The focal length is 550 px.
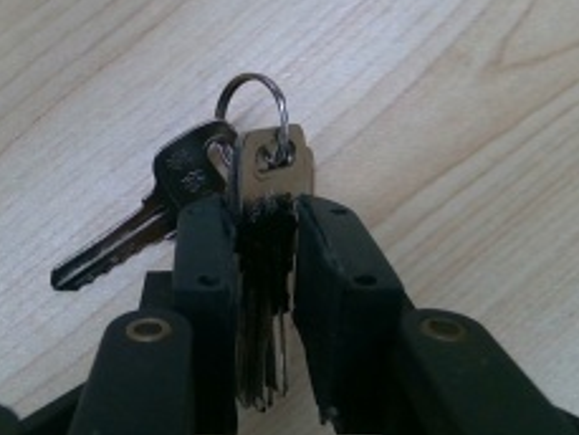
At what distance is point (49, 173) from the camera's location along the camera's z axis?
117 mm

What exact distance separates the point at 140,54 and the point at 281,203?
55 mm

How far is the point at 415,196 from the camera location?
12.6cm

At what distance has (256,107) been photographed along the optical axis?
0.406 feet

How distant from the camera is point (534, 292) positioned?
127 millimetres

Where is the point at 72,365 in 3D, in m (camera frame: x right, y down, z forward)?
(-0.047, 0.032, 0.114)

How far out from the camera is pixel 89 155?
0.12 metres

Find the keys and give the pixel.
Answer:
[238, 180]

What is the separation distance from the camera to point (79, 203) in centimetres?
11.7

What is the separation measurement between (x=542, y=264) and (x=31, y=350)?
11.3 cm

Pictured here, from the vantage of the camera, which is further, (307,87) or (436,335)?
(307,87)

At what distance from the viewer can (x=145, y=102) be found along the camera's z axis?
121 millimetres

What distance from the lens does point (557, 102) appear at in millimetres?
131

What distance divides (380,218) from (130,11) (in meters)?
0.07

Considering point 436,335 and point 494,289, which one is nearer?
point 436,335

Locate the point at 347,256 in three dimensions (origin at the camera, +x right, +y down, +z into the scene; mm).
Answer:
(8, 6, 82)

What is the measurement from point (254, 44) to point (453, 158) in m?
0.05
